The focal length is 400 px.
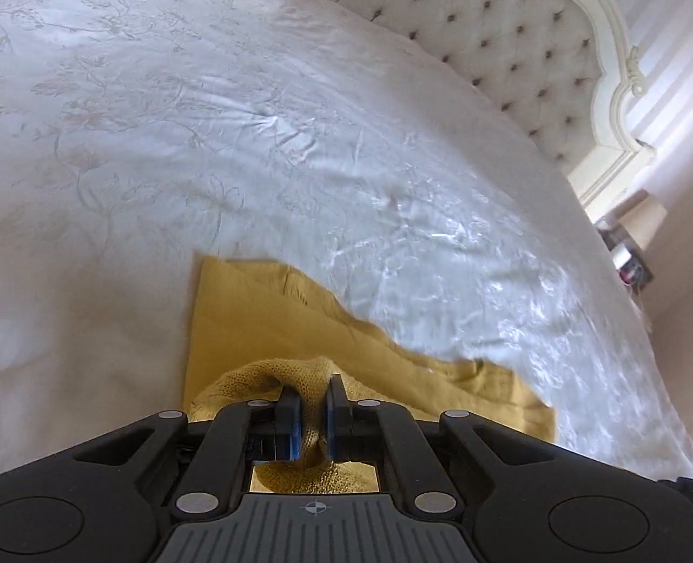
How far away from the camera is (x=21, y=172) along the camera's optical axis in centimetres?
23.5

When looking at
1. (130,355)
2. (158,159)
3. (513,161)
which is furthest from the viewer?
(513,161)

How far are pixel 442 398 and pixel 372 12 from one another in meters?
1.48

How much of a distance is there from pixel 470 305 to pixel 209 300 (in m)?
0.33

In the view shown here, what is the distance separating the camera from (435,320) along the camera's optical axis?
42.6cm

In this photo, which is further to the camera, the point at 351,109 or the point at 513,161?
the point at 513,161

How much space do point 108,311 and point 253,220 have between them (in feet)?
0.55

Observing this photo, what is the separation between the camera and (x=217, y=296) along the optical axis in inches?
11.17

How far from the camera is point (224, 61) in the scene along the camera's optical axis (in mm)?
559

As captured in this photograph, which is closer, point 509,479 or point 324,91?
point 509,479

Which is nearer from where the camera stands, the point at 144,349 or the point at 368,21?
the point at 144,349

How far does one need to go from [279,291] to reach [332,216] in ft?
0.48

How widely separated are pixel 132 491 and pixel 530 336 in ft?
1.89

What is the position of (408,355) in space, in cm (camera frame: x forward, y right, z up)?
(37.3, 5.9, -6.9)

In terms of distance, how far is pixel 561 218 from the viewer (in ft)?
3.71

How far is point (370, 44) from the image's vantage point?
112.1 centimetres

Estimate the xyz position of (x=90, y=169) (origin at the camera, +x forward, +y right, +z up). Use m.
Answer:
(0.282, -0.215, 0.098)

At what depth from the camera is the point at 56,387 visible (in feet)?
0.59

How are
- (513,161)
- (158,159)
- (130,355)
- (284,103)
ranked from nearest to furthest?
(130,355)
(158,159)
(284,103)
(513,161)

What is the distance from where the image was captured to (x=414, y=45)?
129.9cm

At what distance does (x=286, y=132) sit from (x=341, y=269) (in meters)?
0.23

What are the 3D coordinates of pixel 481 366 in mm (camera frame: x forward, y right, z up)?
(419, 150, -92)

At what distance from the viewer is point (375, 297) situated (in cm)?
39.3
